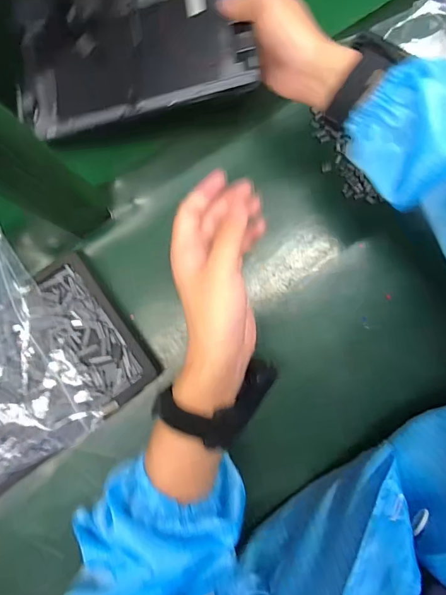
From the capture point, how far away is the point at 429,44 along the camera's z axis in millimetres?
389

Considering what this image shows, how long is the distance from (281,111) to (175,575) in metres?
0.427

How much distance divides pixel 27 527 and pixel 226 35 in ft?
1.673

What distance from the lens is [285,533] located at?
0.349 meters

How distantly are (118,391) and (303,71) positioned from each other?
1.101ft

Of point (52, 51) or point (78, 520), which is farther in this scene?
point (52, 51)

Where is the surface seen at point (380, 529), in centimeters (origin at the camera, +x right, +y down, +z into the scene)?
(9.6, 13.8, 25.3)

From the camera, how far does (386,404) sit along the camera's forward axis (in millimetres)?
407

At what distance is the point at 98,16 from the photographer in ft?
1.202

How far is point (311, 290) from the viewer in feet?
1.345

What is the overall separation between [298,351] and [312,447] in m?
0.095

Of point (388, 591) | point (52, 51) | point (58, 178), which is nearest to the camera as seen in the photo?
point (388, 591)

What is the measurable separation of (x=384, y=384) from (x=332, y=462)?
3.67 inches

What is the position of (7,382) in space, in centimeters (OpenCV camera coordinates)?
(-20.2, 7.8, 39.4)

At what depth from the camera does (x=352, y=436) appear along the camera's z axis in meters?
0.407

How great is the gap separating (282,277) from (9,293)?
0.271 metres

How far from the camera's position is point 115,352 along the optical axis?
40.4 cm

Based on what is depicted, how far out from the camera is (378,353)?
1.345ft

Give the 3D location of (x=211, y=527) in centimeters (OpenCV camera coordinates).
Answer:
(-0.7, 15.4, 29.0)

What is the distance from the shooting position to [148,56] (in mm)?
362

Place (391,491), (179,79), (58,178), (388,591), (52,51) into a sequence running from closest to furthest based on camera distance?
(388,591) < (391,491) < (58,178) < (179,79) < (52,51)

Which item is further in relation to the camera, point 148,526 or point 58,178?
point 58,178
